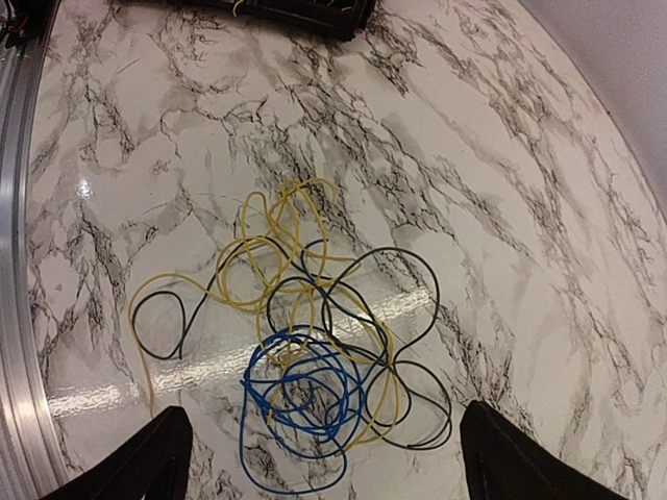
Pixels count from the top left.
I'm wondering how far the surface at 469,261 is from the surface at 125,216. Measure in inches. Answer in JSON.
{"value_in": 11.2}

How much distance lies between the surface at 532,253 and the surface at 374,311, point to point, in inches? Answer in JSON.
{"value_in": 6.2}

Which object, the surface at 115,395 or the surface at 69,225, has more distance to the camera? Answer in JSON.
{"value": "surface at 69,225"}

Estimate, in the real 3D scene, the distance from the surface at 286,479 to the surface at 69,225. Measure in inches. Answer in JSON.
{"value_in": 10.5}

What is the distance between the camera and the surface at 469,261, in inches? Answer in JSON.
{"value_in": 10.9}

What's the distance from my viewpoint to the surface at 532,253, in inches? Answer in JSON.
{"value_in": 11.3}

